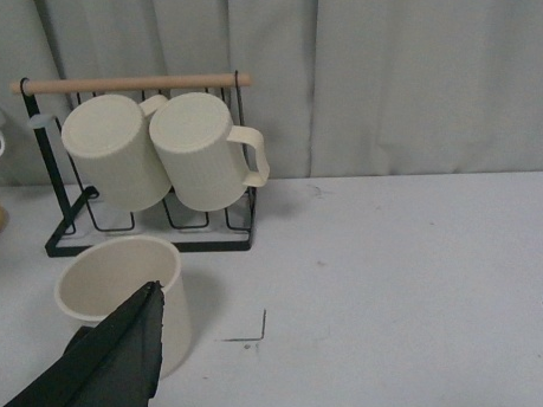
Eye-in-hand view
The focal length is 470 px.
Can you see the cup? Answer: Yes.
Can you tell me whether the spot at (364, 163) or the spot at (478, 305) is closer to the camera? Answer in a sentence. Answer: It looks like the spot at (478, 305) is nearer.
